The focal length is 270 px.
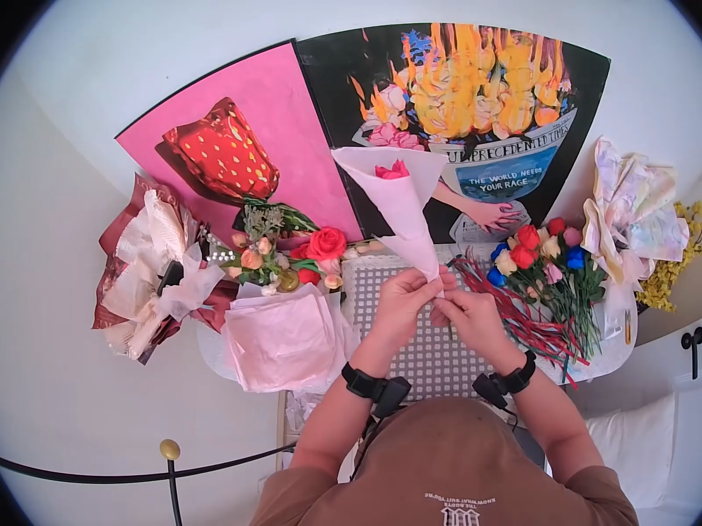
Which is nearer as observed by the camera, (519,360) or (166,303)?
(519,360)

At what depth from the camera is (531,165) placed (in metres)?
0.396

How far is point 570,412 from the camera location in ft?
0.858

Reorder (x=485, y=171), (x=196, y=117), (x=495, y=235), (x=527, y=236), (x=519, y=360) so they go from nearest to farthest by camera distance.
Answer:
1. (x=519, y=360)
2. (x=196, y=117)
3. (x=485, y=171)
4. (x=527, y=236)
5. (x=495, y=235)

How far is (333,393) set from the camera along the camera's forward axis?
372 mm

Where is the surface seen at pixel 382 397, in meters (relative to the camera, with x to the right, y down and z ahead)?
(0.046, 0.199, 0.363)

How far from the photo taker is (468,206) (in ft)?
1.763

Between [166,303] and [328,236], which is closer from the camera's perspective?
[166,303]

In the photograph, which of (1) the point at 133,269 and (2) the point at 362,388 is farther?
(1) the point at 133,269

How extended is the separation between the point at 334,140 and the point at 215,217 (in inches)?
16.99

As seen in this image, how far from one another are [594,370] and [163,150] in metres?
1.108

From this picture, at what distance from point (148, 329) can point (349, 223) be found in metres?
0.526

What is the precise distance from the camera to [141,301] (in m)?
0.513

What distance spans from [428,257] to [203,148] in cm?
45.2

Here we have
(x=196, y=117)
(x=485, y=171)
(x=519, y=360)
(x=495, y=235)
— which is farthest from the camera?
(x=495, y=235)

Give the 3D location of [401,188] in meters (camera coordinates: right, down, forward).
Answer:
(0.050, -0.075, 0.262)

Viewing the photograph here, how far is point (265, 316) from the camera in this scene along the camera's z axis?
0.665 meters

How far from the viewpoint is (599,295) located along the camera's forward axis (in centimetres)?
43.8

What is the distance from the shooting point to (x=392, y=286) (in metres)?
0.388

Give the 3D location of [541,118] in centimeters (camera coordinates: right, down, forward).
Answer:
(29.6, -23.5, 30.2)

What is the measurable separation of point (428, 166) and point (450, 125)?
13.6 centimetres

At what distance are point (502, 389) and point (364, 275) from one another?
1.432 feet

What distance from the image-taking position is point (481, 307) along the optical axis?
1.100ft
